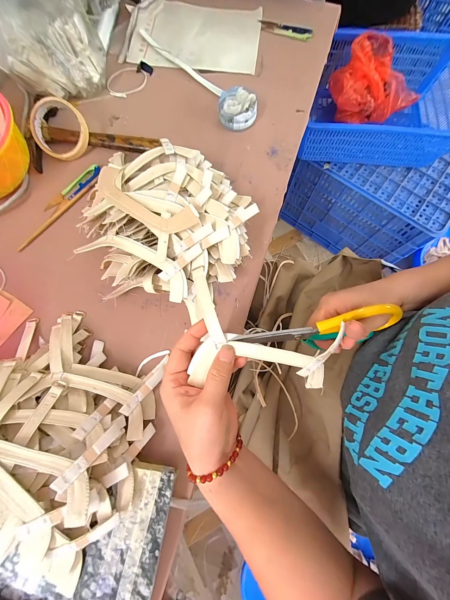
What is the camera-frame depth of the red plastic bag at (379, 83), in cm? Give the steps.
Opposite edges: (374, 31), (374, 124)
True span across the line of sight ≈ 29.8 cm
Apparent span = 124 − 31 = 93 px
Focal length ≈ 240 px
Distance = focal length × true span / apparent span = 240 × 29.8 / 93 = 76.9 cm
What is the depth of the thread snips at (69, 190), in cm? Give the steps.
Opposite edges: (46, 210), (98, 164)
True span across the line of sight ≈ 11.9 cm
Apparent span = √((98 − 46)² + (210 − 164)²) = 69 px
Distance = focal length × true span / apparent span = 240 × 11.9 / 69 = 41.4 cm
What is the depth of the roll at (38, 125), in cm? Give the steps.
Opposite edges: (59, 97), (60, 160)
True span across the line of sight ≈ 10.9 cm
Apparent span = √((60 − 59)² + (160 − 97)²) = 63 px
Distance = focal length × true span / apparent span = 240 × 10.9 / 63 = 41.5 cm
